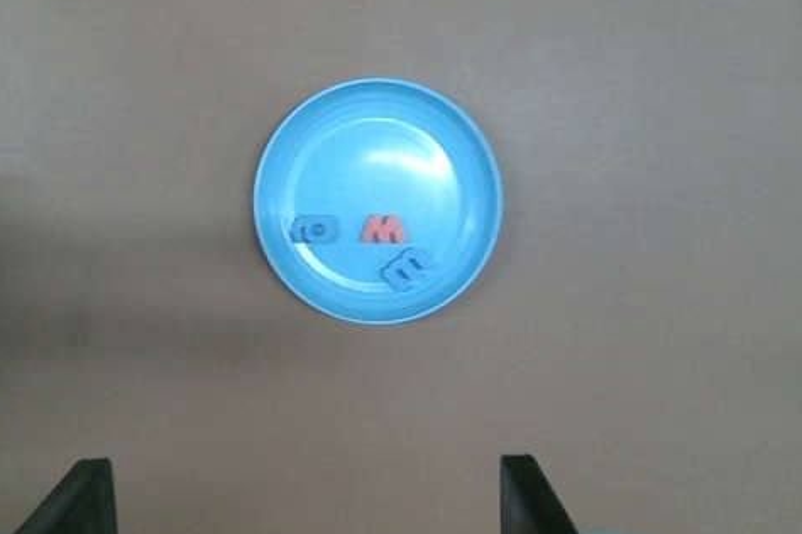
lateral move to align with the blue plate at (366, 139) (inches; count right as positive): 1.0
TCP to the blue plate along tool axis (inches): 15.4
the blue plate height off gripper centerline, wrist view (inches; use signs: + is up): 3.5
